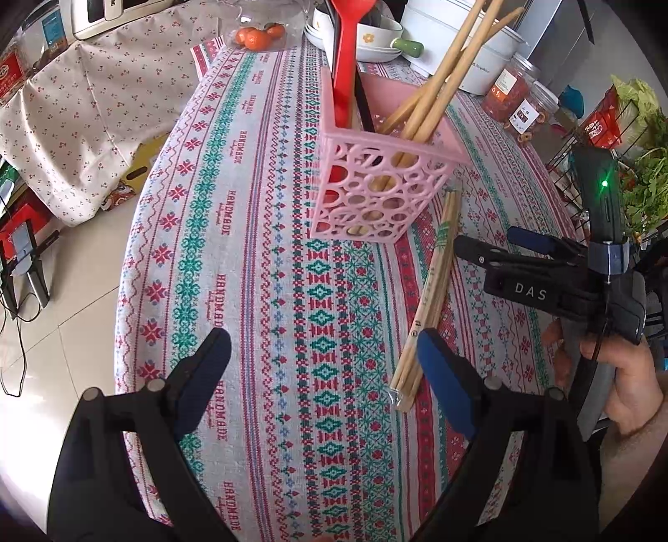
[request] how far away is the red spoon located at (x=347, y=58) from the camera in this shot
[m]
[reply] 0.10m
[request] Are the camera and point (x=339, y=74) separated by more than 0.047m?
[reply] Yes
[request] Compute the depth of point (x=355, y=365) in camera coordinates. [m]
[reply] 0.16m
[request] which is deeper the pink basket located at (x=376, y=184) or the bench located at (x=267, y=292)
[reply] The bench
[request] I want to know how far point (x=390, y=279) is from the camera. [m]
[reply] 0.19m
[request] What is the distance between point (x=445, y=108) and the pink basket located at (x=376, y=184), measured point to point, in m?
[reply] 0.06m
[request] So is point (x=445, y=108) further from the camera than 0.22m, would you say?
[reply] No
